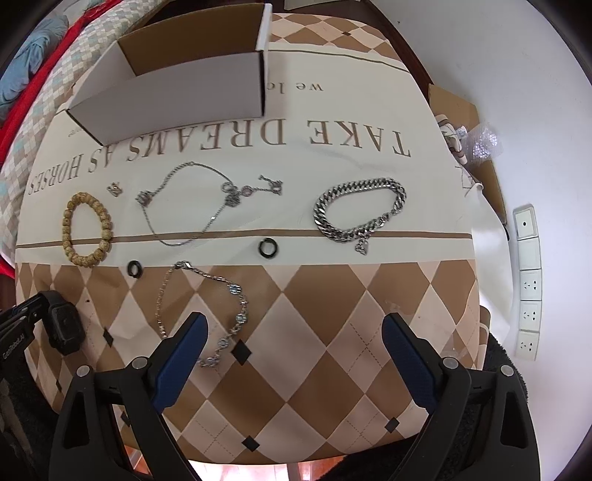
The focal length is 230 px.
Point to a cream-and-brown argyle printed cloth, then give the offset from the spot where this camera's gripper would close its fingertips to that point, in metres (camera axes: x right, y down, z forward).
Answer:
(315, 307), offset (0.013, 0.002, 0.024)

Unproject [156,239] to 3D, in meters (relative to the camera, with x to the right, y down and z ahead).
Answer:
(-0.105, -0.009, 0.151)

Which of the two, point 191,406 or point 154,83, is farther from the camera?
point 191,406

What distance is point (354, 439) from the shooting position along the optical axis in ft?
0.455

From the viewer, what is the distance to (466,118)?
0.481 metres

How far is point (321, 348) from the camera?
0.150 metres

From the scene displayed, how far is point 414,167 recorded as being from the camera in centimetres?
17.7

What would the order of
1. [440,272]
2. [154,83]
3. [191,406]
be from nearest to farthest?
[154,83] → [191,406] → [440,272]

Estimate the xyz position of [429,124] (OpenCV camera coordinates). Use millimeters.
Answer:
(148, -139, 189)

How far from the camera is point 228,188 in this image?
16.1 cm

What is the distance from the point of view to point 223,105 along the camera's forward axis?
5.92 inches

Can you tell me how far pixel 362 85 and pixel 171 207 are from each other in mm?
222

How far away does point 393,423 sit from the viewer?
14.3 cm

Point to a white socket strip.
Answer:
[528,281]

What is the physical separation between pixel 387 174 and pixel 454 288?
116 millimetres

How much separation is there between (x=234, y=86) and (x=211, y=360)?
200 mm

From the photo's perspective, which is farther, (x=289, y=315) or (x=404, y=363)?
(x=289, y=315)

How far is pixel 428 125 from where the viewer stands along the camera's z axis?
18.9 cm

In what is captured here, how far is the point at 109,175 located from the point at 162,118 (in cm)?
7.5
